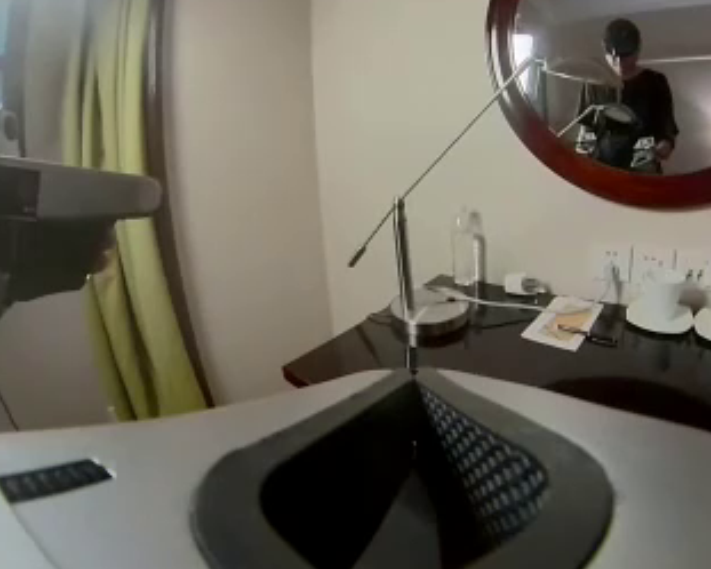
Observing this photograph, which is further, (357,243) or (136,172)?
(357,243)

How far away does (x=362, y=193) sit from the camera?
119.0cm

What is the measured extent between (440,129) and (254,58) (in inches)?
27.91

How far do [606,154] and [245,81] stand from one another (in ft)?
3.682

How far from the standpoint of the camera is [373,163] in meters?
1.113

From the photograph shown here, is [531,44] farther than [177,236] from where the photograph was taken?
No

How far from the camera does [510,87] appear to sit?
0.690 meters

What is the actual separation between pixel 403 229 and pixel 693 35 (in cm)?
76.0

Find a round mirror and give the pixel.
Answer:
(666, 37)

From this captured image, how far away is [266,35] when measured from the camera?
1022 millimetres

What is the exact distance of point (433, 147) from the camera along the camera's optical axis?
929 millimetres

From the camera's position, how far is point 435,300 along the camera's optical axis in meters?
0.800

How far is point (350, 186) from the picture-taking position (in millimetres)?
1221

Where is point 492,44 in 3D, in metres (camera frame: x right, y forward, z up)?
(0.338, 0.677, 0.592)

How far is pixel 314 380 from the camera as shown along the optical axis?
64.2 cm

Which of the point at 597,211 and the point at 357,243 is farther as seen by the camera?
the point at 357,243

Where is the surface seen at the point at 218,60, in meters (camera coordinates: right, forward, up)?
(-0.477, 0.949, 0.699)

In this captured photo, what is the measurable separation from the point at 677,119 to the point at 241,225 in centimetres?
126.8
